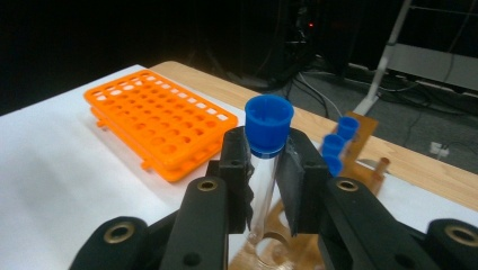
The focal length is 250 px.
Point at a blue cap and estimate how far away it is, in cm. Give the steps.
Location: (270, 109)
Opposite edges: (269, 95), (269, 153)
Size in pixels = 153 − 95 = 58 px
Physical size ≈ 1.8 cm
Depth = focal length × physical size / size in pixels = 250 × 1.8 / 58 = 7.8 cm
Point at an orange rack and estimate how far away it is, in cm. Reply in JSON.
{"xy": [171, 126], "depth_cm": 32.7}
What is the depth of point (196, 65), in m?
1.637
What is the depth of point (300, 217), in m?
0.077
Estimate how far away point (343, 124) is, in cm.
20.7
